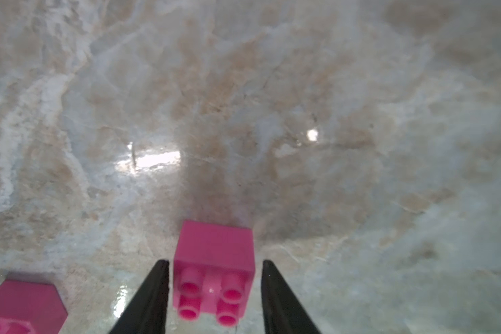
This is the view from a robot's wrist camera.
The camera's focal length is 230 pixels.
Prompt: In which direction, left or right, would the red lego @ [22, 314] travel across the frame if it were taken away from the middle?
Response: Left

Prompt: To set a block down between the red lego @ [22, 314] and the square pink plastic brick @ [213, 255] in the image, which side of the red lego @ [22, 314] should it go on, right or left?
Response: Right

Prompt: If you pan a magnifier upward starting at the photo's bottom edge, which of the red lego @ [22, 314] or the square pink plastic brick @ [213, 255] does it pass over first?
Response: The red lego

